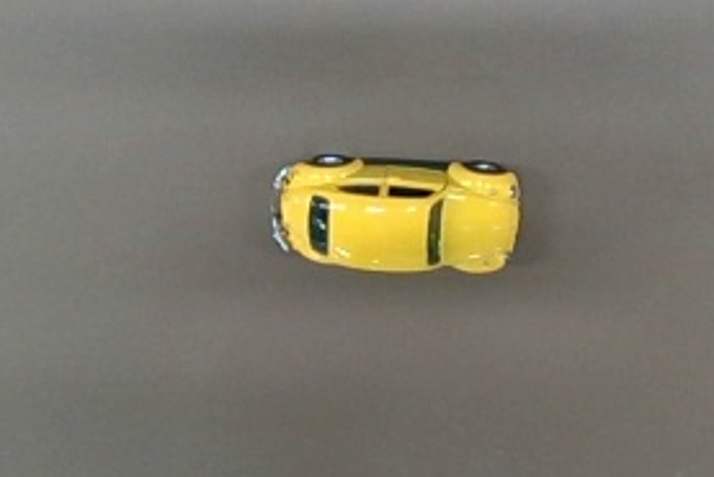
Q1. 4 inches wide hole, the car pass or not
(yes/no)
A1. yes

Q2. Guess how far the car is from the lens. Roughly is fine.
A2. 17 inches

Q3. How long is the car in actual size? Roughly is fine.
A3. 4 inches

